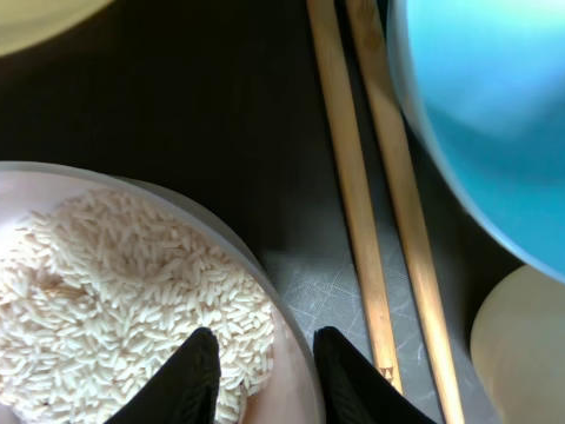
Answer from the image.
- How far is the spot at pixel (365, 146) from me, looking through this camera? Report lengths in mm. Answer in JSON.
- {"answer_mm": 112}
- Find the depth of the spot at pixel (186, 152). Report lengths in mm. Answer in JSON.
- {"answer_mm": 111}
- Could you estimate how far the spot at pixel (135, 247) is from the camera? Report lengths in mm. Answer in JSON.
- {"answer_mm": 105}
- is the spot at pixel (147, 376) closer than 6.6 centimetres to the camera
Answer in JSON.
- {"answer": false}
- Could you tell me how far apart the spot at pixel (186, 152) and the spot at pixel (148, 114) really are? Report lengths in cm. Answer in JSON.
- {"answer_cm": 1.5}
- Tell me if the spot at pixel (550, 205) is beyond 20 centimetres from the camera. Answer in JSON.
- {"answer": false}
